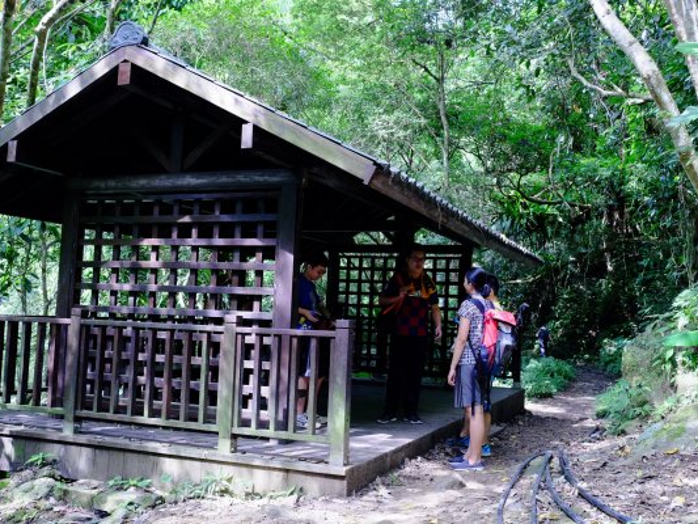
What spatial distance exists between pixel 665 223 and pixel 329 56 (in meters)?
9.28

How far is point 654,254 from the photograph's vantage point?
14.7 m

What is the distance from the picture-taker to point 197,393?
723cm

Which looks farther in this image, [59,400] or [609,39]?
[609,39]

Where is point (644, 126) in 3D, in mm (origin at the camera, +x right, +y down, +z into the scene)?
(4967, -2275, 10925)

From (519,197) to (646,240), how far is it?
10.1ft

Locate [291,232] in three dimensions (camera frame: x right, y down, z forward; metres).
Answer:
(-0.53, -0.27, 6.01)

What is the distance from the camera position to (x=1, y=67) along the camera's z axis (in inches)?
289

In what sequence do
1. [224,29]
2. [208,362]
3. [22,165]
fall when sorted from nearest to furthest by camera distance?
[208,362] < [22,165] < [224,29]

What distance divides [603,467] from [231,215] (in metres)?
4.13

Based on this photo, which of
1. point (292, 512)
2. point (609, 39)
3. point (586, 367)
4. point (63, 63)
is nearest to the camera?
point (292, 512)

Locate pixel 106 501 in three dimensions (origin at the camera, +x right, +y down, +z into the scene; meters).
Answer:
(-1.95, 1.92, 5.30)

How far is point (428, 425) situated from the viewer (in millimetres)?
7135

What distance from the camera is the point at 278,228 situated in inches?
239

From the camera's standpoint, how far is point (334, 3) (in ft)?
52.2

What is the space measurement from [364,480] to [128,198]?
3.82 m

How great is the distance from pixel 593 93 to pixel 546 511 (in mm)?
7263

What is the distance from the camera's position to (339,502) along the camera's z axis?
485cm

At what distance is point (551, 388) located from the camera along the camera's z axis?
12747 mm

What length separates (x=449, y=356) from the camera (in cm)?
1063

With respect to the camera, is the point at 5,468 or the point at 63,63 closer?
the point at 5,468

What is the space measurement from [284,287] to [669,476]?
139 inches

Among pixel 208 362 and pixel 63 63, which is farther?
pixel 63 63
